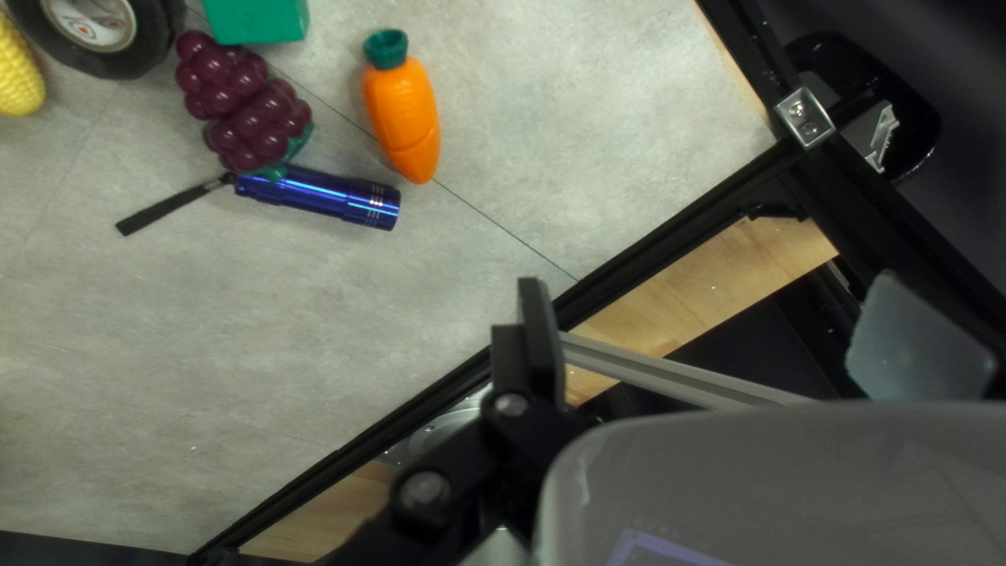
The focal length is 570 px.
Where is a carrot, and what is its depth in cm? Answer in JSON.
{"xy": [400, 99], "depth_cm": 26.6}
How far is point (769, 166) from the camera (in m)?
0.355
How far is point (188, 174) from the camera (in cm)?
31.3
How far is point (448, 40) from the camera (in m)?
0.279
